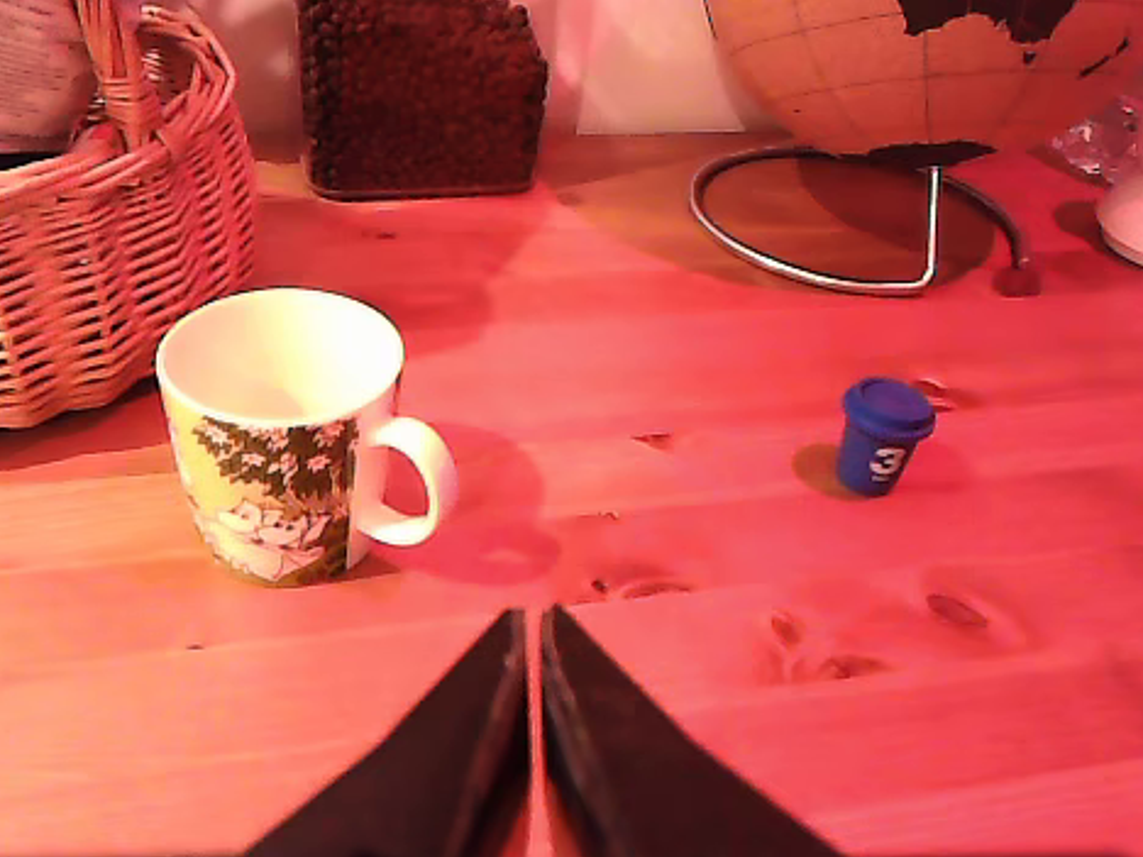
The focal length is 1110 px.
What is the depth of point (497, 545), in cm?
42.1
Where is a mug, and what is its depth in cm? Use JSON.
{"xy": [279, 377], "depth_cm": 42.2}
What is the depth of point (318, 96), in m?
0.60
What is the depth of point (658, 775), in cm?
9.0
